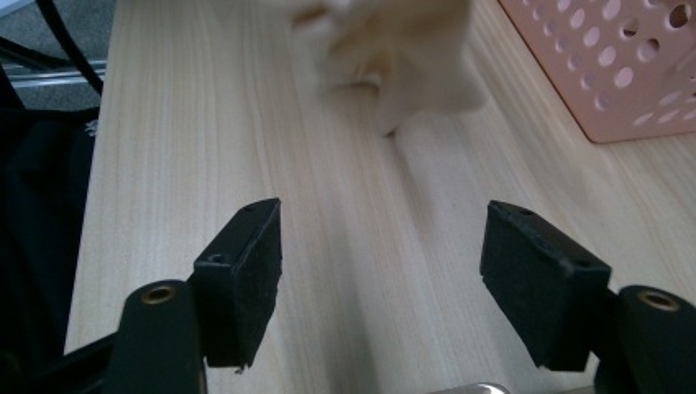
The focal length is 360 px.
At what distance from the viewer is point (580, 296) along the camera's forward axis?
0.215 feet

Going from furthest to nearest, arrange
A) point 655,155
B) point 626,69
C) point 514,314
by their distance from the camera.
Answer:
1. point 655,155
2. point 626,69
3. point 514,314

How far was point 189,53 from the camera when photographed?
0.714ft

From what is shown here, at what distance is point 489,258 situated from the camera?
0.310ft

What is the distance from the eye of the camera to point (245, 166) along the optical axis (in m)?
0.180

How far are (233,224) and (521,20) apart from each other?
9.61 inches

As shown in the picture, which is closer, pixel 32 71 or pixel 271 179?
pixel 271 179

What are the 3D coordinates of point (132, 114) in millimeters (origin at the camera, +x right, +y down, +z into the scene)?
(-117, -45, 192)

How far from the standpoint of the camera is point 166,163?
0.585 ft

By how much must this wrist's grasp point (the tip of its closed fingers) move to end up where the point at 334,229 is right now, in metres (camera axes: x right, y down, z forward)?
(-0.015, 0.008, 0.053)

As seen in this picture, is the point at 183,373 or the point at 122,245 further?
the point at 122,245

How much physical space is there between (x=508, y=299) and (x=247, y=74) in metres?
0.187

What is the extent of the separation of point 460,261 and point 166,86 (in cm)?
18.5

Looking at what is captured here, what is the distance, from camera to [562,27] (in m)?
0.202

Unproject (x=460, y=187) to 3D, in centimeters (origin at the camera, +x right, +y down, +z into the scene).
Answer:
(5.7, -0.4, 18.0)

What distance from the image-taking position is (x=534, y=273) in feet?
0.247

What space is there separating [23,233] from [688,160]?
371mm

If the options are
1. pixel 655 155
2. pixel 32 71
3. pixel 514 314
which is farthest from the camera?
pixel 32 71

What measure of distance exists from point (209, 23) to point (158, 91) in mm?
64

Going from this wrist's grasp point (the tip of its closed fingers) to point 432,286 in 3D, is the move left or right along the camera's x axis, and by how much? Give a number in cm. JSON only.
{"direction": "right", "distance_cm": 2.8}

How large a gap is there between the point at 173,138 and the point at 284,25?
0.356 ft

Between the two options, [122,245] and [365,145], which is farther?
[365,145]

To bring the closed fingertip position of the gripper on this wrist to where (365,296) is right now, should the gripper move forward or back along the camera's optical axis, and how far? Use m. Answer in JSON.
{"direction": "forward", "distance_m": 0.039}

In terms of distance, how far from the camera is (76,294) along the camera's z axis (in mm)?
145

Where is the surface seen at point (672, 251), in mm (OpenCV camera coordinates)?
(154, 26, 169)

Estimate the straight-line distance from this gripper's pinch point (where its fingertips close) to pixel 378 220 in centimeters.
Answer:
5.7

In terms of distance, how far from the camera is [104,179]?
0.563ft
